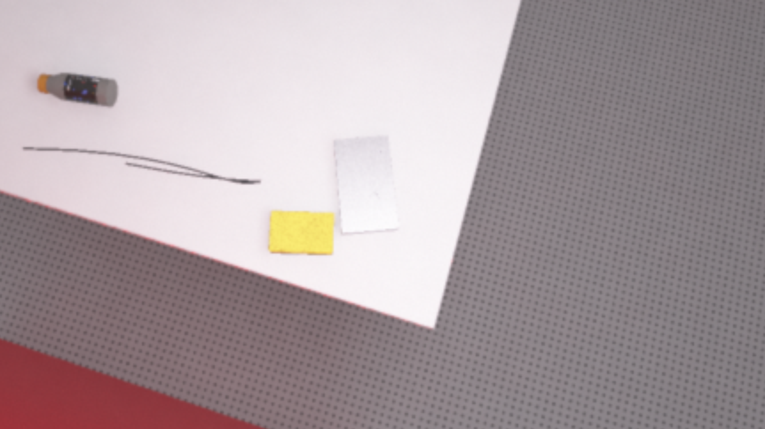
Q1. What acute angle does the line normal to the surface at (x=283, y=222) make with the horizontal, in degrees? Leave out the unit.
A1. 90

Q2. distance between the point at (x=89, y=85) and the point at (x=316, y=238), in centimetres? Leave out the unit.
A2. 41.0

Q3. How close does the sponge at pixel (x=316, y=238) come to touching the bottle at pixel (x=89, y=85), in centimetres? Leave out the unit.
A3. 29.9

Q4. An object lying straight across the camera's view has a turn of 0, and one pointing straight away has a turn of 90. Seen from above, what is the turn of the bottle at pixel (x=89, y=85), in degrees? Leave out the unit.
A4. 8

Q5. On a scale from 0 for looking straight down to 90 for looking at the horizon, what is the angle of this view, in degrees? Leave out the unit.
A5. 12

